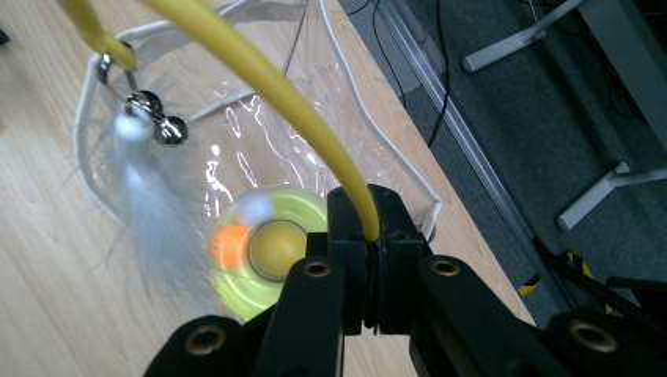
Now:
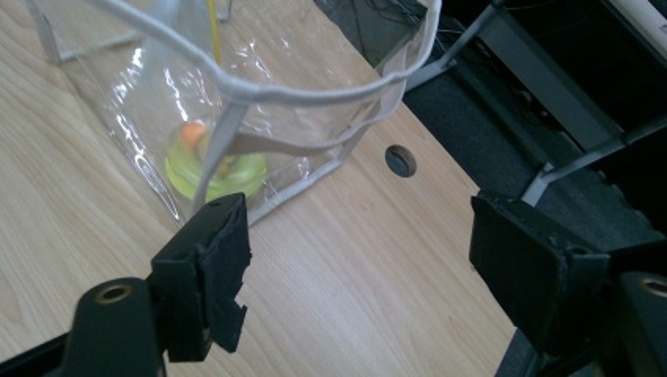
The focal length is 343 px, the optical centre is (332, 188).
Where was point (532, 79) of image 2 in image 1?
[631, 70]
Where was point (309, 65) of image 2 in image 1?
[350, 129]
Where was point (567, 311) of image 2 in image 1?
on the gripper
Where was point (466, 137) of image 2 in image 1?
[533, 125]
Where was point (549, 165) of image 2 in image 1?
[624, 166]
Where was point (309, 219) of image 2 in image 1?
hidden
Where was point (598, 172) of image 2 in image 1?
out of view
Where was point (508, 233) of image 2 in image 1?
on the gripper
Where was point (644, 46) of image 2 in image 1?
out of view
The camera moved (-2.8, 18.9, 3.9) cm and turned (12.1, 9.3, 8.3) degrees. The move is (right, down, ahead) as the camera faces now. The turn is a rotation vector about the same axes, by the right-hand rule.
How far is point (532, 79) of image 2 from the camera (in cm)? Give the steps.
Same point in image 1: (631, 70)
Lens distortion: small
Corrected for the turn = (631, 70) rotated by (-12.1, -9.3, -8.3) degrees = (521, 124)
Shift in y = 124 - 79 = 45 px
Pixels from centre = 124 - 188 = -64 px
Depth = (focal length · move down - pixels from centre · move ahead) / shift = (343 · 18.9 - (-64) · 3.9) / 45 = (6482.7 - (-249.6)) / 45 = 6732.3 / 45 = 149.6 cm
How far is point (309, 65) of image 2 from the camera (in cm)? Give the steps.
Same point in image 1: (350, 129)
Lens distortion: small
Corrected for the turn = (350, 129) rotated by (-12.1, -9.3, -8.3) degrees = (291, 204)
Shift in y = 204 - 65 = 139 px
Pixels from centre = 204 - 188 = 16 px
Depth = (focal length · move down - pixels from centre · move ahead) / shift = (343 · 18.9 - 16 · 3.9) / 139 = (6482.7 - 62.4) / 139 = 6420.3 / 139 = 46.2 cm
